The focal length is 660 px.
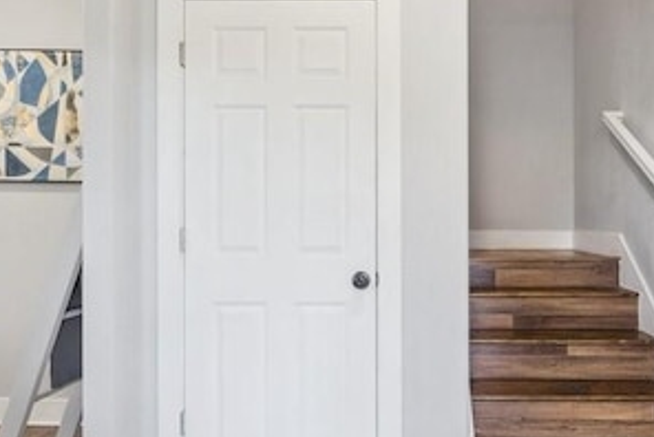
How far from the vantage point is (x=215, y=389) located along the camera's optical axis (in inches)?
101

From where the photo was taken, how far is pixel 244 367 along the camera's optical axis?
2.55 m

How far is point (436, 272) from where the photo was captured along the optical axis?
248 cm

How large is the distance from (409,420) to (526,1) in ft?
10.7

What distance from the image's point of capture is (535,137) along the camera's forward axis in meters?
4.53

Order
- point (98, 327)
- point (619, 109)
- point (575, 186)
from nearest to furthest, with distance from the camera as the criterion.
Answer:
1. point (98, 327)
2. point (619, 109)
3. point (575, 186)

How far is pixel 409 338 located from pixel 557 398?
28.7 inches

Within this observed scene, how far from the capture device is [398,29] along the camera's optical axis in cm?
252

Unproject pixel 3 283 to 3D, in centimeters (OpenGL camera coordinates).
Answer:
(-181, -39, -394)

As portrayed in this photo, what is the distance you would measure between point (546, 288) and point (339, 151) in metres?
1.58

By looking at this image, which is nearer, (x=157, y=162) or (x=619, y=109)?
(x=157, y=162)

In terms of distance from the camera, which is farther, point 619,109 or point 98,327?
point 619,109

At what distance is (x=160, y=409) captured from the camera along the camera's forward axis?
101 inches

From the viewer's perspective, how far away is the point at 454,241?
2.48 m

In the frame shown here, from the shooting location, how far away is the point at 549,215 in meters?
4.50

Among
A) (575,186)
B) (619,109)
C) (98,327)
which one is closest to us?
(98,327)

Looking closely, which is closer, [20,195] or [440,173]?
[440,173]

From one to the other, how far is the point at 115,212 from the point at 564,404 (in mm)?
1934

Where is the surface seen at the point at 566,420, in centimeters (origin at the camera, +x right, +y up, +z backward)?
(101, -85, -261)

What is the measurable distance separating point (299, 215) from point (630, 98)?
1.95 meters

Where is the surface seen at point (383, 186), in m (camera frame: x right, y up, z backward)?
(0.22, 0.11, -2.50)

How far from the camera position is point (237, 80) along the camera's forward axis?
261 cm

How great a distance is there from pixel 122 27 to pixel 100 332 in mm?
1125
